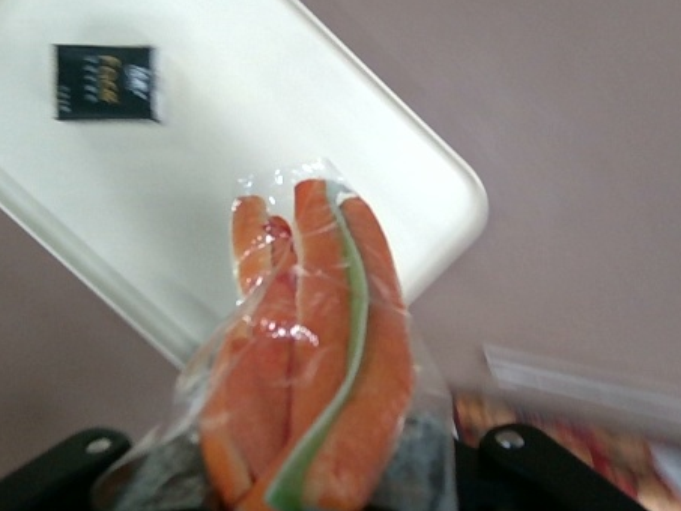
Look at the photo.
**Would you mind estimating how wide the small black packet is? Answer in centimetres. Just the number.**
6.9

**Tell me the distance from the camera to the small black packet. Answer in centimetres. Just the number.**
40.7

